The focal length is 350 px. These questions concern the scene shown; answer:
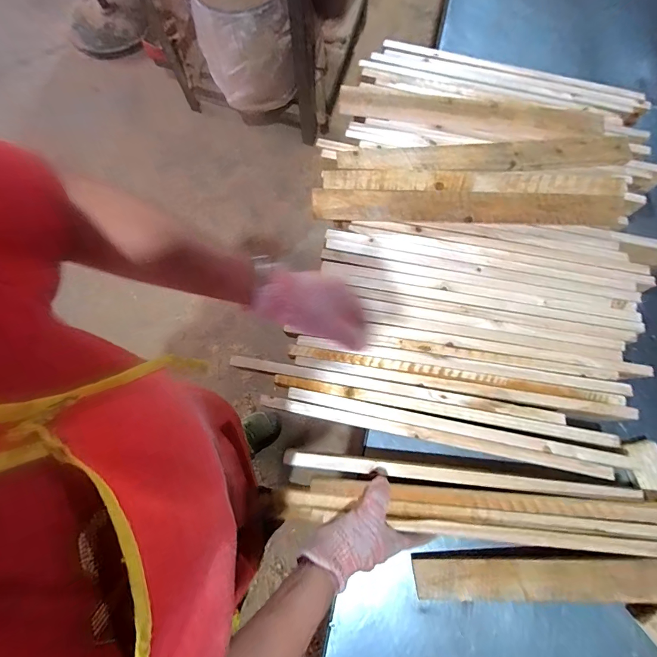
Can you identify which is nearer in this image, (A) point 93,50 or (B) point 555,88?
(B) point 555,88

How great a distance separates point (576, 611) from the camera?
1.609 ft

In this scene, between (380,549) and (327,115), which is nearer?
(380,549)

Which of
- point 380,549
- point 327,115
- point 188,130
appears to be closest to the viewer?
point 380,549

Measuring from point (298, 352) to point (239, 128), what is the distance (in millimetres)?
1530

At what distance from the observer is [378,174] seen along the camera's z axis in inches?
23.07

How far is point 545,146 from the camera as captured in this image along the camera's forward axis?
2.003ft

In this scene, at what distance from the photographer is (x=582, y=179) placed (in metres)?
0.59

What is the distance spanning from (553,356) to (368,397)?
11.46 inches

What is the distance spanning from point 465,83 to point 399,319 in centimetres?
50.1

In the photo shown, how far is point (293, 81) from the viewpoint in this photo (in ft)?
4.10

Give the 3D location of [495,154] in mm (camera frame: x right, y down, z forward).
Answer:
(288, -302, 612)

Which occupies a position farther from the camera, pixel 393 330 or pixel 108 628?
pixel 393 330

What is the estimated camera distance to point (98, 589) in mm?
181

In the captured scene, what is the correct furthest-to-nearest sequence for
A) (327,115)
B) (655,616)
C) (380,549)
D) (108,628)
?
(327,115) > (655,616) > (380,549) > (108,628)

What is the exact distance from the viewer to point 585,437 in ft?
1.68

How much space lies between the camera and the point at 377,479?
0.48 meters

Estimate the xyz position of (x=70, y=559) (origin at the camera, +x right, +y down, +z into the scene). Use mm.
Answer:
(-124, 111, 170)

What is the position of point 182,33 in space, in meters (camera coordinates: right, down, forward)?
(-0.610, -1.230, 1.473)

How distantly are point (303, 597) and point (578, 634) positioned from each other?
41.1cm

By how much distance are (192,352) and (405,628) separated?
116.4 cm

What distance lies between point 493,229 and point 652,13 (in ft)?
2.71

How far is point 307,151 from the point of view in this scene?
1.60m
